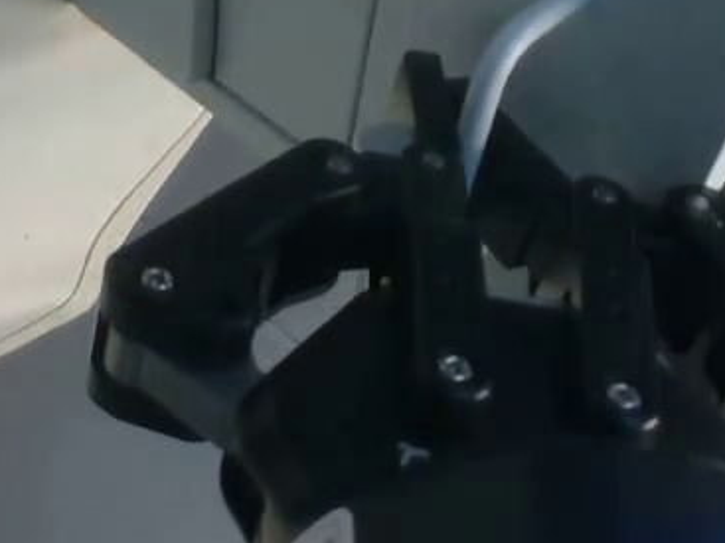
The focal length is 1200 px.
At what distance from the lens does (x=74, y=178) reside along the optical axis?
624 millimetres

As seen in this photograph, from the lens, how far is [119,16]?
1.680 feet

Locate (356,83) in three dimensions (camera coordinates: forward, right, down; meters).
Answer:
(0.434, -0.002, -0.068)

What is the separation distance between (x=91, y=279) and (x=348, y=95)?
27.0 centimetres

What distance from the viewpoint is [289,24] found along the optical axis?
0.446 metres

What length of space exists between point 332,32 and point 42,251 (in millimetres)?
272

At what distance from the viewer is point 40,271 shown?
63.7 centimetres

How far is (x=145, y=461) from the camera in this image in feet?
4.156

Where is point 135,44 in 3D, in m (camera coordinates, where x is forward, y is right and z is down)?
(0.514, -0.098, -0.098)

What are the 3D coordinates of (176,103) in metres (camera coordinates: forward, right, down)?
(0.653, -0.102, -0.092)

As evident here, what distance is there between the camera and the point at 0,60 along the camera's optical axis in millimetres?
536

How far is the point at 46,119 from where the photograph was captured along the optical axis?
1.904 feet

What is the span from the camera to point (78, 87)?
58.4cm

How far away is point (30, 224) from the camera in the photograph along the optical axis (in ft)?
2.023
